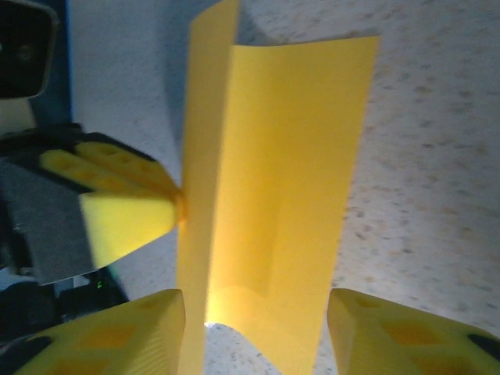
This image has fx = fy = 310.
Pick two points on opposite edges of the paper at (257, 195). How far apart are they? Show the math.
True size ≈ 7.9 cm
Opposite edges: (183, 182), (343, 212)
Size in the image = √((343 − 183)² + (212 − 182)²) = 163 px
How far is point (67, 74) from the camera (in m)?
0.615
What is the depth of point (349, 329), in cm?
7.4
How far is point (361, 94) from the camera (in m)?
0.133
